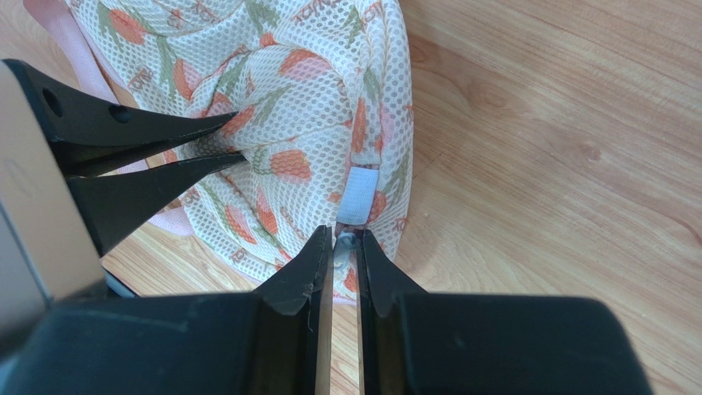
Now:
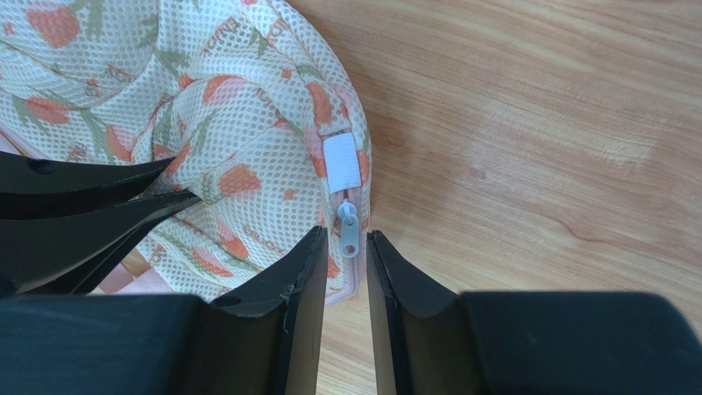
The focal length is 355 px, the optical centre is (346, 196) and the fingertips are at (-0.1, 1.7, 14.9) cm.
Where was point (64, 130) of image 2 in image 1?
[137, 50]
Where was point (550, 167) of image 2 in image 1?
[691, 156]
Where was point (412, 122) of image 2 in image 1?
[520, 80]
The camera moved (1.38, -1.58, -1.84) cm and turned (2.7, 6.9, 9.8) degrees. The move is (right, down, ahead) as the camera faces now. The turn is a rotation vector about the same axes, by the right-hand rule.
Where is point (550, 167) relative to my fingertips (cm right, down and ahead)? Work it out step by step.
In image 1: (691, 156)
Lens distortion: small
Without the rotation = (691, 156) rotated by (-2.7, -6.9, -9.8) degrees = (606, 127)
Disparity in x = 606 - 550 = 56 px
Pixels from centre = 606 - 346 = 260 px
Depth = (focal length · move right - pixels from centre · move ahead) / disparity = (355 · 1.38 - 260 · (-1.84)) / 56 = (489.9 - (-478.4)) / 56 = 968.3 / 56 = 17.3 cm
Right of the camera = (x - centre x) · depth / focal length = (550 - 346) · 17.3 / 355 = 9.9 cm
Down from the camera = (y - centre y) · depth / focal length = (167 - 196) · 17.3 / 355 = -1.4 cm
From the fingertips = (right, down, depth) - fingertips = (9.9, -1.4, 17.3) - (-0.1, 1.7, 14.9) = (10.0, -3.1, 2.4) cm
Between the fingers? no
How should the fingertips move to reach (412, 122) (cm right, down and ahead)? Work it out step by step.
In image 1: (520, 80)
Lens distortion: small
Without the rotation = (520, 80) rotated by (-2.7, -6.9, -9.8) degrees = (449, 80)
Disparity in y = 80 - 122 = -42 px
Pixels from centre = 80 - 196 = -116 px
Depth = (focal length · move down - pixels from centre · move ahead) / disparity = (355 · (-1.58) - (-116) · (-1.84)) / (-42) = (-560.9 - 213.44) / (-42) = -774.34 / (-42) = 18.4 cm
Right of the camera = (x - centre x) · depth / focal length = (412 - 346) · 18.4 / 355 = 3.4 cm
Down from the camera = (y - centre y) · depth / focal length = (122 - 196) · 18.4 / 355 = -3.8 cm
From the fingertips = (right, down, depth) - fingertips = (3.4, -3.8, 18.4) - (-0.1, 1.7, 14.9) = (3.5, -5.5, 3.5) cm
Between the fingers? no
